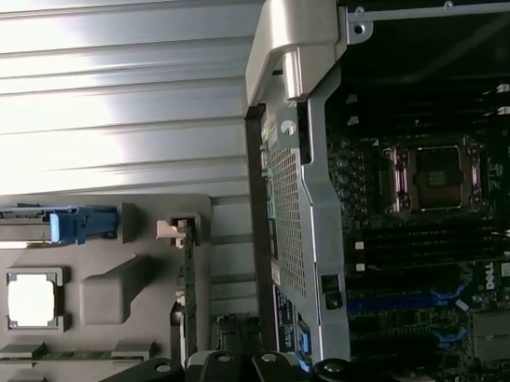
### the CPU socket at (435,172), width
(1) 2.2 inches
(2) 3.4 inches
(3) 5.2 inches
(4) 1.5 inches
(2) 3.4 inches

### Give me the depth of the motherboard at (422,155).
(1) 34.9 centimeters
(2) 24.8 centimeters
(1) 34.9 centimeters

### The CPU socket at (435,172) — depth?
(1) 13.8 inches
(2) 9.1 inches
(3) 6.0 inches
(1) 13.8 inches

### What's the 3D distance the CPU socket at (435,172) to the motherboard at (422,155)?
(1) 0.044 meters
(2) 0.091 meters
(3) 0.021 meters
(3) 0.021 meters

